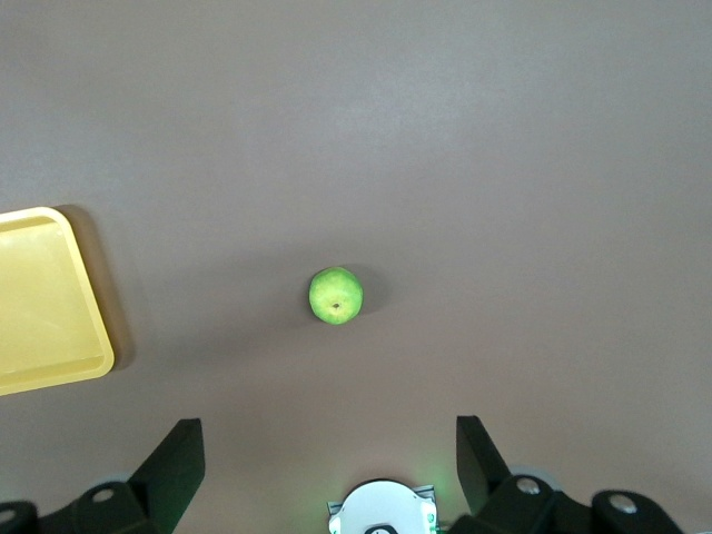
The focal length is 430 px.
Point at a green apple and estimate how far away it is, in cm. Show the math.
Pixel: (335, 289)
Opposite edges: (335, 267), (335, 324)
Apparent size = 324 - 267 = 57 px
Physical size ~ 8.0 cm
Depth = focal length * physical size / apparent size = 430 * 8.0 / 57 = 60.4 cm
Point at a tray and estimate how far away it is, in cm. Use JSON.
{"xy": [56, 344], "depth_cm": 66.7}
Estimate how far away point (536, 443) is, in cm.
73.0
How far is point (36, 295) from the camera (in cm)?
64.8
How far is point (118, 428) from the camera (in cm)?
71.1
